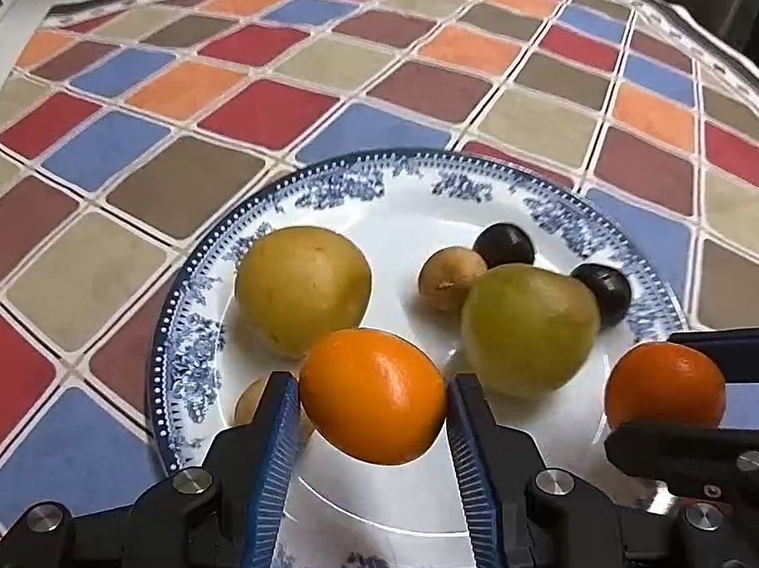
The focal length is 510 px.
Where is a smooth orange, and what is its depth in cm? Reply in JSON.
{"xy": [371, 392], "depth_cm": 10.4}
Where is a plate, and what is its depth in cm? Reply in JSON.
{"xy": [371, 556], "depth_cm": 13.8}
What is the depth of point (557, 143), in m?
0.29
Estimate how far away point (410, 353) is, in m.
0.12
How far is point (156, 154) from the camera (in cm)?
27.6
